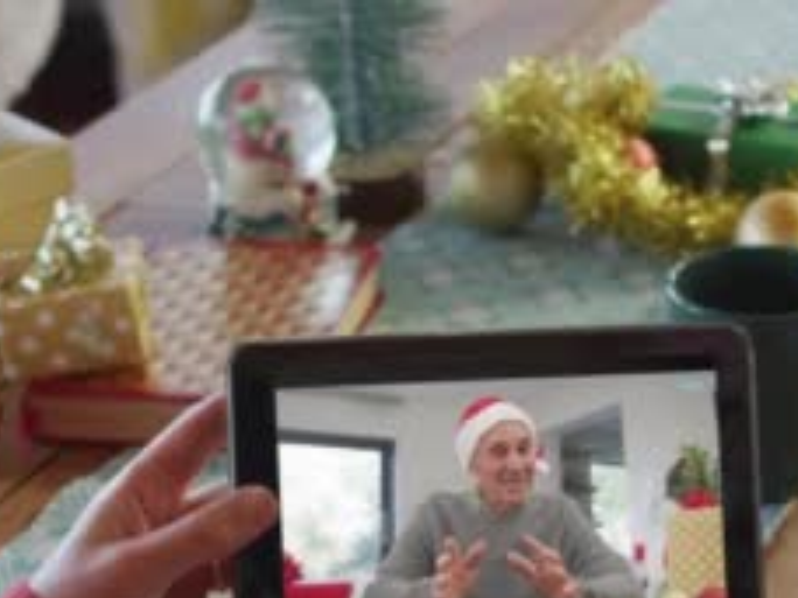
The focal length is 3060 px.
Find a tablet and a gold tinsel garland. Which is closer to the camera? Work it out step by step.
Tablet: pixel (498, 508), depth ~ 138.1 cm
Gold tinsel garland: pixel (624, 190), depth ~ 184.1 cm
Compare the depths: 138.1 < 184.1
Closer to the camera: tablet
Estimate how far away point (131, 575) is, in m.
1.44
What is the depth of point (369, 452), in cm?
138.6
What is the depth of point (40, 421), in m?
1.69
